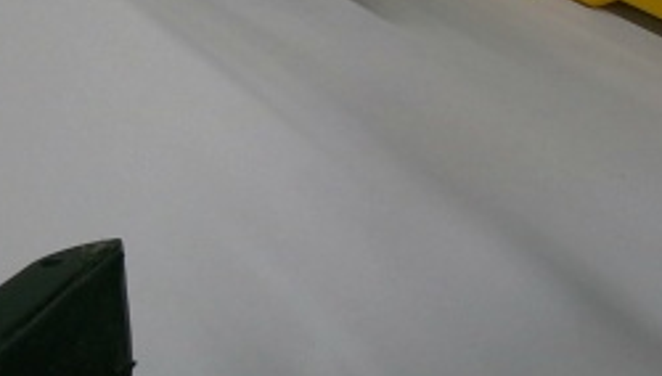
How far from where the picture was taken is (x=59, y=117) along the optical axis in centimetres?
21.0

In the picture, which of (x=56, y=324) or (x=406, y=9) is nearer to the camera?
(x=56, y=324)

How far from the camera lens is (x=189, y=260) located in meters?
0.173

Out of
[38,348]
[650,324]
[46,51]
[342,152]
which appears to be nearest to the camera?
[38,348]

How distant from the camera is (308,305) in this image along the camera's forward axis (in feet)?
0.532

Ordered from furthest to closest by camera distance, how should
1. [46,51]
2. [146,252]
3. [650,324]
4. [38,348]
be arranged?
[46,51] → [146,252] → [650,324] → [38,348]

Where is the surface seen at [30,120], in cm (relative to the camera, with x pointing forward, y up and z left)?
(21.0, 2.4, 10.7)

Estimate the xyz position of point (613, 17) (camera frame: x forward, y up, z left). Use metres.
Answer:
(0.232, 0.069, -0.114)

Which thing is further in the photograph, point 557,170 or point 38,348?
point 557,170

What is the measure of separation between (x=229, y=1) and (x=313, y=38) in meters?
0.044

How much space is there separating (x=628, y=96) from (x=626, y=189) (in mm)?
43

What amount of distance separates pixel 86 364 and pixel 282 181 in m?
0.121

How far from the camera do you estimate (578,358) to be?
14.9cm

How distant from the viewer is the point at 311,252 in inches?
6.79

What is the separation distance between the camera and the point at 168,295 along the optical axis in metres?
0.166

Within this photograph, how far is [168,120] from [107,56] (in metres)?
0.045

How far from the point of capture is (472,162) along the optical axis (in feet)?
0.624

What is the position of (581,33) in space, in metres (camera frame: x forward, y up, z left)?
(0.227, 0.061, -0.099)

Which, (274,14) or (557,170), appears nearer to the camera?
(557,170)

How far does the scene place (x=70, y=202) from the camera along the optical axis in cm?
18.7

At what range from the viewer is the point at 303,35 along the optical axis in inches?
9.11

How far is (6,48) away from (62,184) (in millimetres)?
79

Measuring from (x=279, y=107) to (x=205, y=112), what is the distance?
1.04 inches
